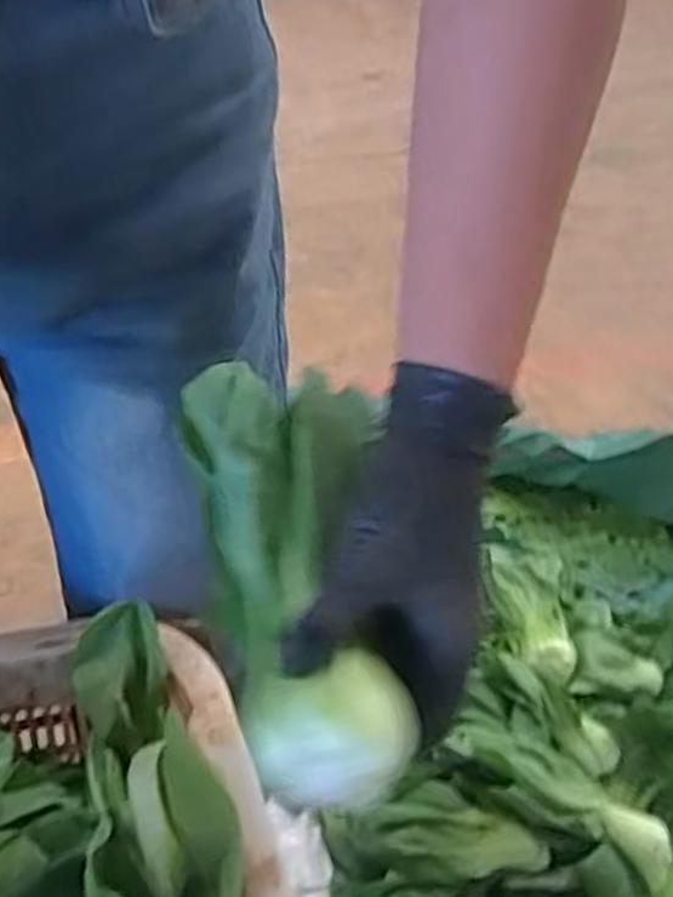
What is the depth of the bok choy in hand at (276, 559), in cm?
39.0
